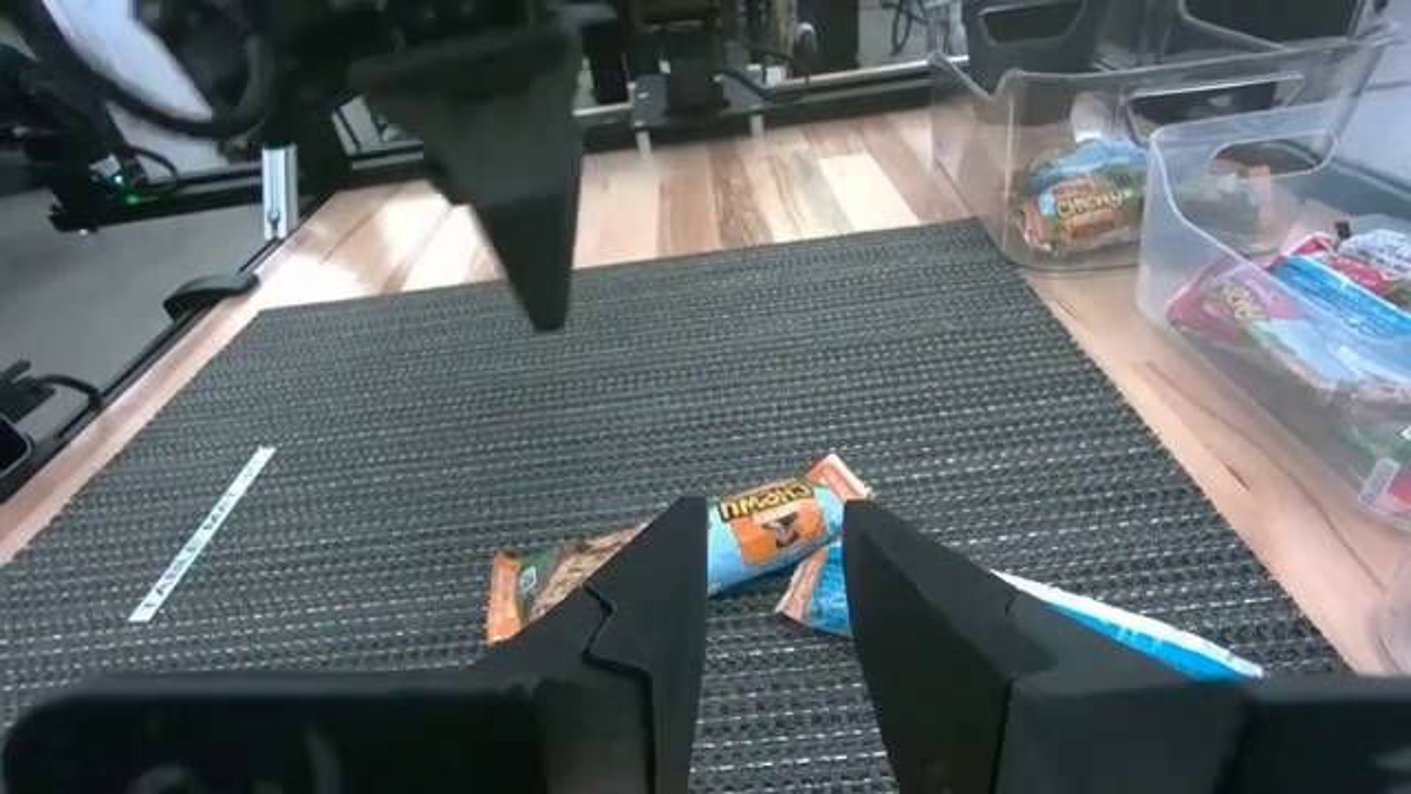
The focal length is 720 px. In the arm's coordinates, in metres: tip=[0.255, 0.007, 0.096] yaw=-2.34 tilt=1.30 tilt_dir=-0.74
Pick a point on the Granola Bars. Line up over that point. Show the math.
Granola Bars: at (770, 537)
Going straight down, the gripper lands: below the image
Error right in the image ≈ -0.001 m
Error up in the image ≈ 0.093 m
Image right, in the arm's axes = (cos(yaw), sin(yaw)) = (cos(-2.34), sin(-2.34)) = (-0.696, -0.718)
Image up, in the arm's axes = (-sin(yaw), cos(yaw)) = (0.718, -0.696)
Move = error right * image right + error up * image up = -0.001 * (-0.696, -0.718) + 0.093 * (0.718, -0.696) = (0.067, -0.064) m
Target = tip + move = (0.255, 0.007) + (0.067, -0.064) = (0.322, -0.057) m
Distance to move = sqrt(0.067^2 + (-0.064)^2) = 0.093 m
Lined up already (within 0.02 m)? 0.093 >= 0.02, so no
